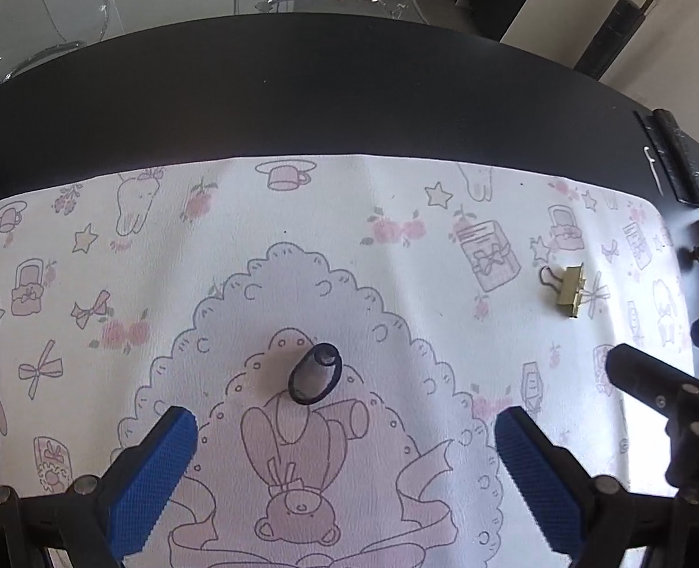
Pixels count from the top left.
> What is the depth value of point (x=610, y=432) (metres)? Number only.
0.195
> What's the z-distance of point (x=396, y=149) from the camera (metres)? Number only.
0.219
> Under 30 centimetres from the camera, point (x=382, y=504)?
yes
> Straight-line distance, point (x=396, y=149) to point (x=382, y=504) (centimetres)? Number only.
21.3
